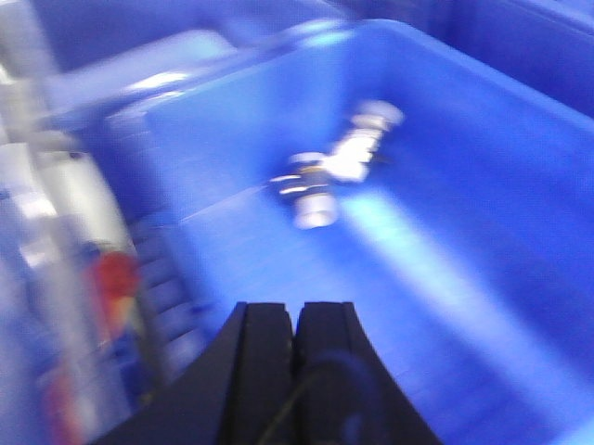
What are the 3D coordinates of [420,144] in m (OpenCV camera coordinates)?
(0.152, -0.065, 0.517)

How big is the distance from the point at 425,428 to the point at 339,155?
46.8cm

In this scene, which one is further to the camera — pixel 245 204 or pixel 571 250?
pixel 245 204

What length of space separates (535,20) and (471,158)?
6.95 inches

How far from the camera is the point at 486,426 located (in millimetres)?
337

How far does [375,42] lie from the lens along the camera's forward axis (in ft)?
1.642

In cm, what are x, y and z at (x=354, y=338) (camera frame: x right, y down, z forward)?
(1.5, 2.9, 9.8)

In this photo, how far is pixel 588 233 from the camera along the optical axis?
0.386m

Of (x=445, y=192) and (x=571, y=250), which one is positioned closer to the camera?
(x=571, y=250)

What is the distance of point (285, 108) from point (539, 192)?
265mm

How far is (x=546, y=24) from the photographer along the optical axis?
49.0 cm

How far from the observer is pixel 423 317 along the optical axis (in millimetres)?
406

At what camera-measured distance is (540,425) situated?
33.4 cm

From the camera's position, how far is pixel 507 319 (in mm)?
397

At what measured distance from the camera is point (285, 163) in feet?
1.763

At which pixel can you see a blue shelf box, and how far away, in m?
(483,307), 0.407 m

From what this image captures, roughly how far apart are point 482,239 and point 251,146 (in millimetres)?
257

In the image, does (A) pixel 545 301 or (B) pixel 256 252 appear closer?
(A) pixel 545 301
